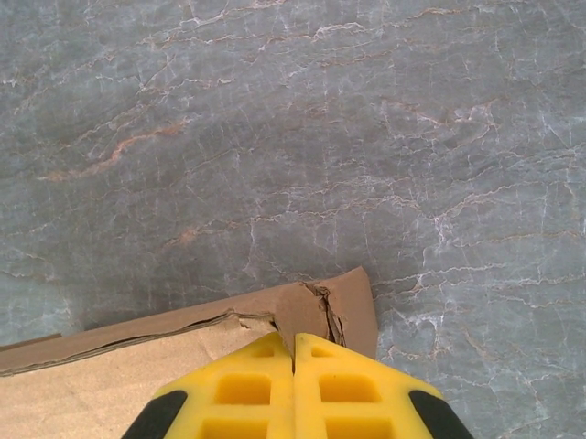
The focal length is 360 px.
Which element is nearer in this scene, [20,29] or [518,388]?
[518,388]

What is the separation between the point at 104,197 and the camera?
0.343m

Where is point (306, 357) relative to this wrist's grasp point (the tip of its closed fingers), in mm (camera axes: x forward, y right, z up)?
(-17, 2, 5)

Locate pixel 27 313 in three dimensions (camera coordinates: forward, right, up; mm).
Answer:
(356, -270, -97)

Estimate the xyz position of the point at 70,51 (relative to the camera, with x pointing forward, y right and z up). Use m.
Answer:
(0.368, -0.235, 0.171)

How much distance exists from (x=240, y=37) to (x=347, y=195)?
0.173m

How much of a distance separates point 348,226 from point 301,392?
0.221m

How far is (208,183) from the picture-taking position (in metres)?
0.315

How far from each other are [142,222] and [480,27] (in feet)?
1.061

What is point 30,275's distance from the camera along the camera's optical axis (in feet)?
1.178

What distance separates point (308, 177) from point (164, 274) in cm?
15.5

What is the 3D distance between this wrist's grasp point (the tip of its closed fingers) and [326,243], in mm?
193

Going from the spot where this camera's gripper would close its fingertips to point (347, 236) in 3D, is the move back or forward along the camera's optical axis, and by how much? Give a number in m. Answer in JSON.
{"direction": "forward", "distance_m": 0.187}

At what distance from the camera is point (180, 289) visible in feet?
1.031

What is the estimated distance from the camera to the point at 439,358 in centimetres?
25.7

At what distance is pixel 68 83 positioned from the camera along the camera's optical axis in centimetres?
36.5

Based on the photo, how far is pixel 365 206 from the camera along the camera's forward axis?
278mm

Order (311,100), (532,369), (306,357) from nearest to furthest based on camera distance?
(306,357) → (532,369) → (311,100)

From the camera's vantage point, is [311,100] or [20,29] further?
[20,29]

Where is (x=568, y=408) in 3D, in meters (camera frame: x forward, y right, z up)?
(0.235, 0.179, -0.127)

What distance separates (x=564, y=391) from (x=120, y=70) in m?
0.452

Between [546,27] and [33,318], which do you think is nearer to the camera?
[546,27]

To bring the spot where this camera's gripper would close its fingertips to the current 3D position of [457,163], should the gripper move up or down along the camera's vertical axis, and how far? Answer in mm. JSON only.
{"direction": "up", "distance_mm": 75}

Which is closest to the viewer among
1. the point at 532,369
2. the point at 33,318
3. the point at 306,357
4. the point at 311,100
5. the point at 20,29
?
the point at 306,357

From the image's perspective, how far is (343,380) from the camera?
71 mm

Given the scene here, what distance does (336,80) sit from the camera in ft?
0.958

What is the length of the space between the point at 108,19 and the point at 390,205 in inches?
13.17
